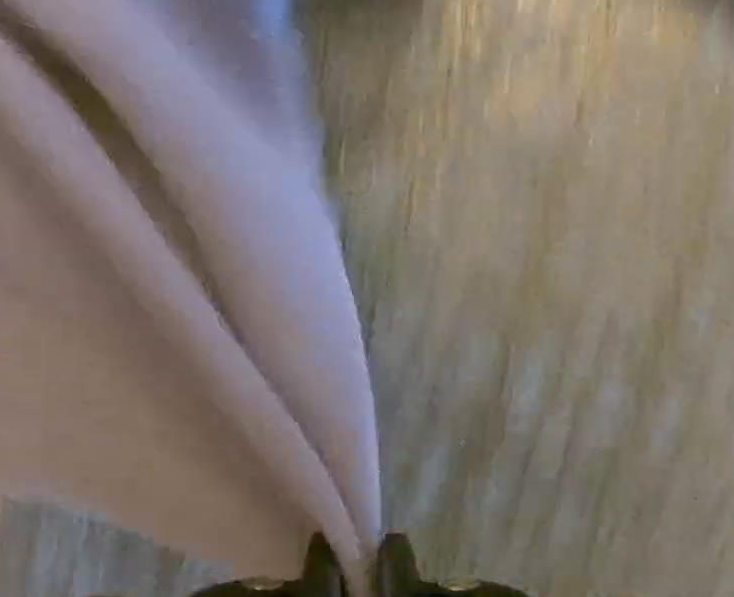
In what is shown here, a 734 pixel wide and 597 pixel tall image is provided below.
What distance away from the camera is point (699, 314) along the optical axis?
198mm

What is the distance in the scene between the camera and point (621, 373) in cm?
20.0

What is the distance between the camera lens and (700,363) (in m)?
0.196

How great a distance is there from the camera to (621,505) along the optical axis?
0.196 m

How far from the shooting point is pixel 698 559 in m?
0.191
